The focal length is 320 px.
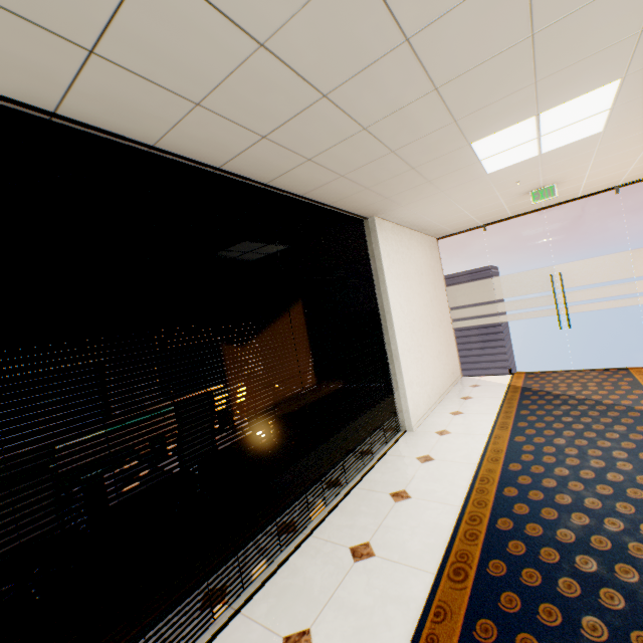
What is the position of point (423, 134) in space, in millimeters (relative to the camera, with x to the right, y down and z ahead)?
(788, -1448, 2484)

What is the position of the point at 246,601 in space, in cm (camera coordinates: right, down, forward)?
(-49, 184, 212)

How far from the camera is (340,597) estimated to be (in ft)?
6.62

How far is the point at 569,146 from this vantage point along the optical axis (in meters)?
3.23

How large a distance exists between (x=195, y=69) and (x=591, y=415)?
509cm

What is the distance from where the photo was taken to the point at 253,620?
6.45 feet

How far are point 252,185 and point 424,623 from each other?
10.6 feet

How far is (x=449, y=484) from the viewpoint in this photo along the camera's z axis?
9.87 ft

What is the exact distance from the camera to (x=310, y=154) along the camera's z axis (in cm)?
248

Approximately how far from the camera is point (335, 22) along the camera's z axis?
1.41 m

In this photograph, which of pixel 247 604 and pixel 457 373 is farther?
pixel 457 373

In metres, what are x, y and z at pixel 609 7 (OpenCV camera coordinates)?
(1.43, -1.56, 1.60)

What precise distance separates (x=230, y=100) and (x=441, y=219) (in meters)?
4.33

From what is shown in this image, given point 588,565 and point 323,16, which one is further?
point 588,565

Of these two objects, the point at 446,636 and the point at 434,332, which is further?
the point at 434,332

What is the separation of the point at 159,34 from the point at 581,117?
317 centimetres

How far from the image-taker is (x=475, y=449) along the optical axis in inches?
141

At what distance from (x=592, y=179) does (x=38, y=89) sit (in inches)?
239

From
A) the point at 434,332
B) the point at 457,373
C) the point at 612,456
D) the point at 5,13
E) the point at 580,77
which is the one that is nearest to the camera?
the point at 5,13

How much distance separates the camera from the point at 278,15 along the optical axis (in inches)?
52.4

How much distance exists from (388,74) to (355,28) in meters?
0.40

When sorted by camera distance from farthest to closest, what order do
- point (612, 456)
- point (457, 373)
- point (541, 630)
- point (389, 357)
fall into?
point (457, 373)
point (389, 357)
point (612, 456)
point (541, 630)

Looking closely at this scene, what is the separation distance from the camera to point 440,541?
2.33m
